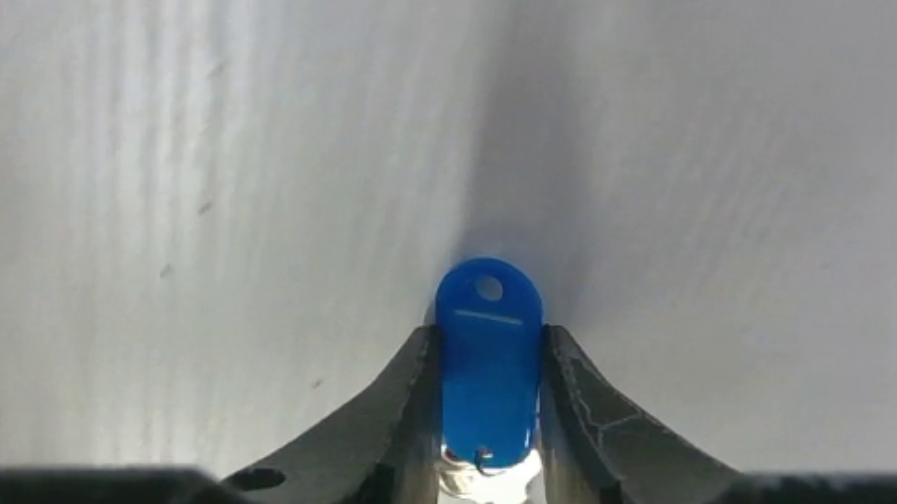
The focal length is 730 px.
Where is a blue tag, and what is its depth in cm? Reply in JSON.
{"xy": [488, 305], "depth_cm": 14.0}
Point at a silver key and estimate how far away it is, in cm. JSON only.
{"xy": [495, 491], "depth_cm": 16.2}
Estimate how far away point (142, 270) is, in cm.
14.1
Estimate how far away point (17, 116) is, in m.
0.127
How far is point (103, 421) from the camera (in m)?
0.155
